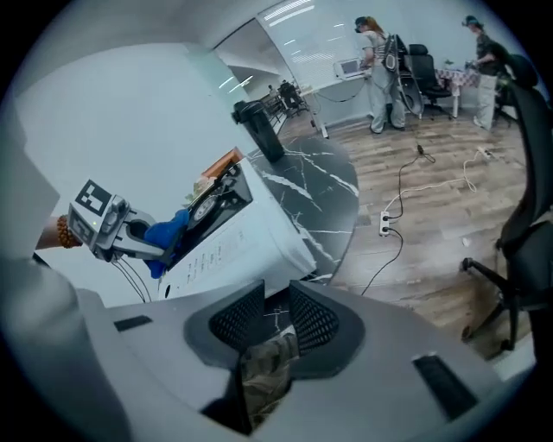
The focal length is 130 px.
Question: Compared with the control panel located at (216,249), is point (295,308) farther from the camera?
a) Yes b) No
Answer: b) No

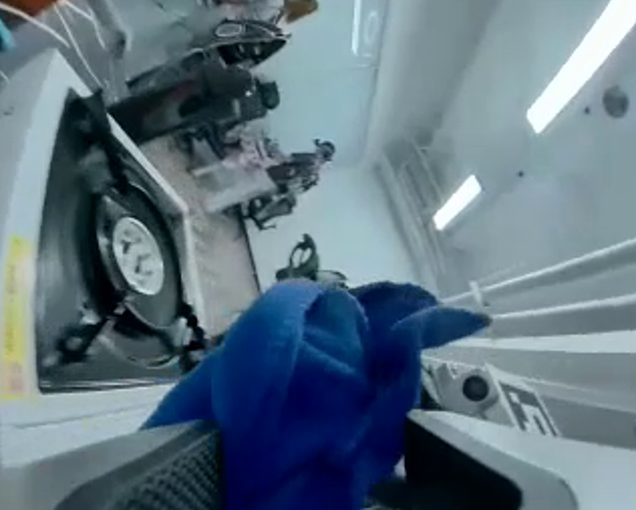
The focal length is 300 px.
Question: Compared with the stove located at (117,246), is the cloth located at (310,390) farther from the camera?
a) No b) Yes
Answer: a) No

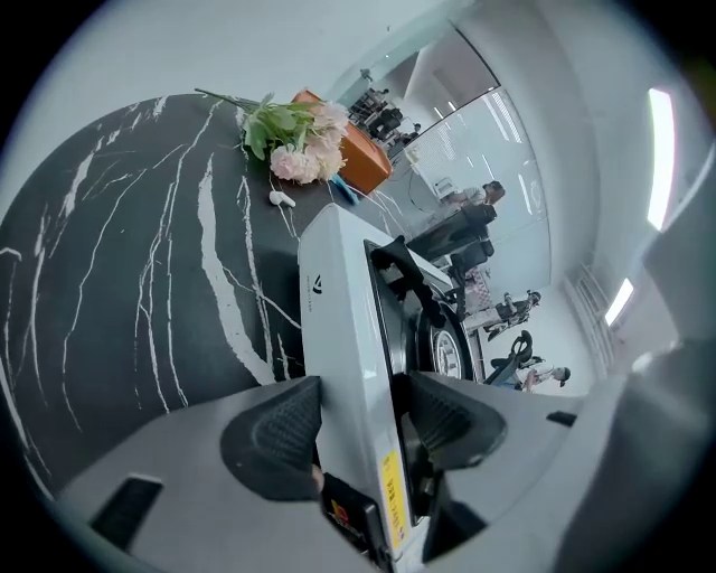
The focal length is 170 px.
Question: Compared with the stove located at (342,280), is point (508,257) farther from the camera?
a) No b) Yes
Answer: b) Yes

